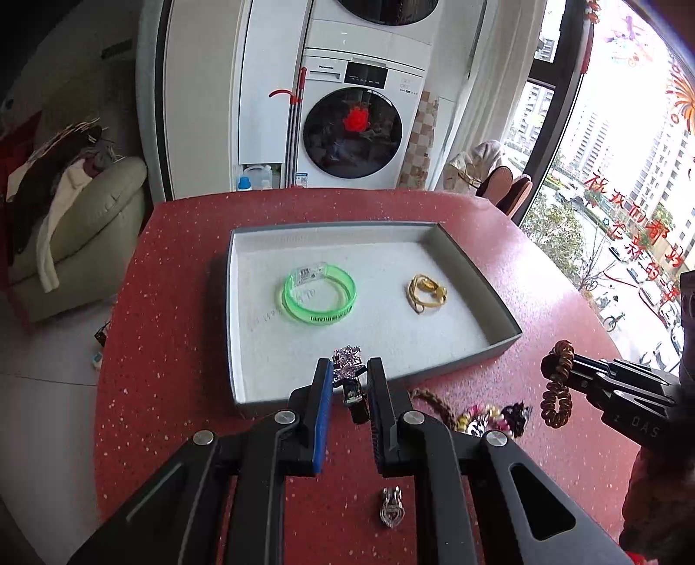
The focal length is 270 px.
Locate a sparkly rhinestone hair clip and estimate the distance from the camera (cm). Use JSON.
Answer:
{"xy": [348, 370], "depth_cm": 12.8}

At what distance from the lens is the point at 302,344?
0.241 m

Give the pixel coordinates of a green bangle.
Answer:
(319, 300)

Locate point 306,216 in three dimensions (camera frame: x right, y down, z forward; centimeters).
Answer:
(-6.7, -12.4, 39.7)

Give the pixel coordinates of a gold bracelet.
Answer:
(426, 294)

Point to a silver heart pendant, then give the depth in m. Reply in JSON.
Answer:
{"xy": [391, 513], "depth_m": 0.149}

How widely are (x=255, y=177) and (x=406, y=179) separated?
2.777 ft

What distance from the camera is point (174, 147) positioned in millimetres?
718

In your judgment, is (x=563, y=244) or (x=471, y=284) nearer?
(x=471, y=284)

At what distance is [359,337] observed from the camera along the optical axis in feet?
0.840

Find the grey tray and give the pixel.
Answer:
(237, 322)

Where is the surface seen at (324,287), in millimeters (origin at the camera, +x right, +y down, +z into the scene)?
(-28, -11, 292)

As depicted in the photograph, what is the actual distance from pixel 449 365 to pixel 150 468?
274 mm

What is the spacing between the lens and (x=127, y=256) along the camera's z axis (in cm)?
67.3

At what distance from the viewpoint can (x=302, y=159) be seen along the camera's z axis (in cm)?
117.1

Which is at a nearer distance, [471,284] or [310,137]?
[471,284]

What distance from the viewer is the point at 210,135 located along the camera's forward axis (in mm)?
735

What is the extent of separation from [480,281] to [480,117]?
1189 mm

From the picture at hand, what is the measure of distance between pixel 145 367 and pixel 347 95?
1.264m

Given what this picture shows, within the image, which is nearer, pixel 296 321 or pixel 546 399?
pixel 546 399

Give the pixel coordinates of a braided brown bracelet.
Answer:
(434, 401)

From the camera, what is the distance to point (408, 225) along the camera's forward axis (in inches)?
14.38

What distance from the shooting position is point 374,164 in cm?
127.9
